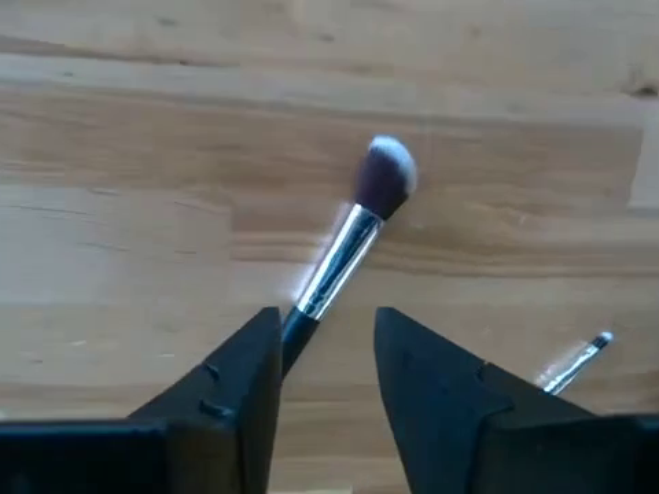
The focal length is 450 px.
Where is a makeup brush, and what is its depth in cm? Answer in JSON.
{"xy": [389, 173], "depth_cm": 16.8}
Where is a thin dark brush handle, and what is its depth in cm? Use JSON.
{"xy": [298, 331], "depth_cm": 17.6}
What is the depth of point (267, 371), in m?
0.078
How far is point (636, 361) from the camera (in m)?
0.212
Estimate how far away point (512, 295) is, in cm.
19.5
